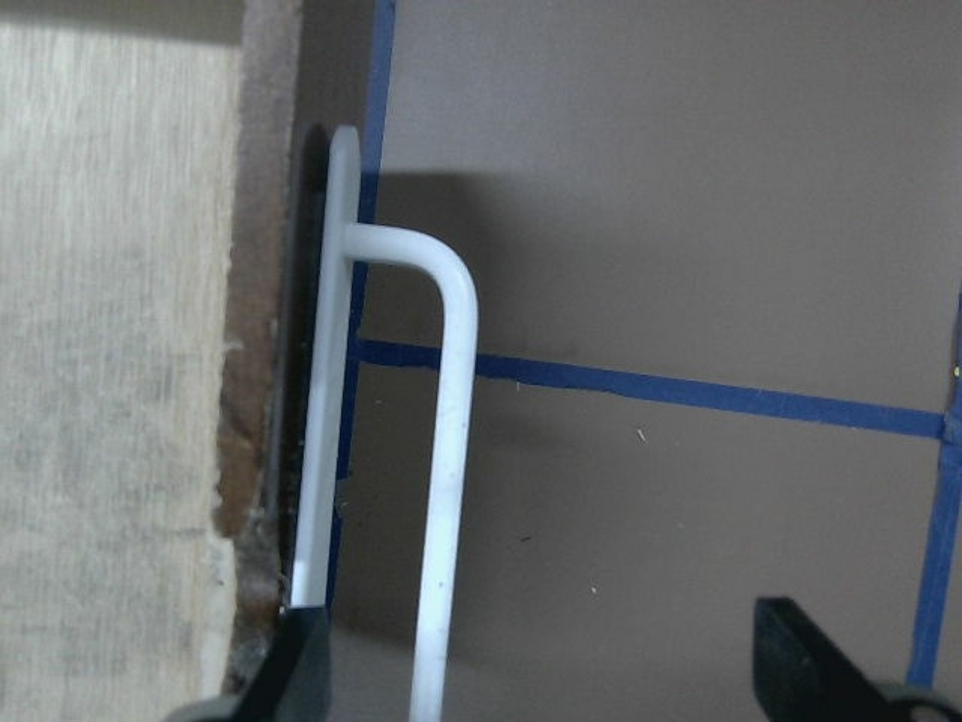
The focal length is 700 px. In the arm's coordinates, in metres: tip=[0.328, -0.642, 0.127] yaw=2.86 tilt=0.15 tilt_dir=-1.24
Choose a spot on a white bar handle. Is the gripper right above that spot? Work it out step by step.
White bar handle: pixel (352, 241)
Where the gripper would land: (544, 515)
Offset right in the image ~ -0.034 m
Offset up in the image ~ 0.083 m
Image right, in the arm's axes = (cos(yaw), sin(yaw)) = (cos(2.86), sin(2.86)) = (-0.961, 0.278)
Image up, in the arm's axes = (-sin(yaw), cos(yaw)) = (-0.278, -0.961)
Move = offset right * image right + offset up * image up = -0.034 * (-0.961, 0.278) + 0.083 * (-0.278, -0.961) = (0.010, -0.089) m
Target = tip + move = (0.328, -0.642) + (0.010, -0.089) = (0.338, -0.731) m
Distance to move = sqrt(0.010**2 + (-0.089)**2) = 0.090 m
Lined up (within 0.02 m)? 0.090 >= 0.02, so no
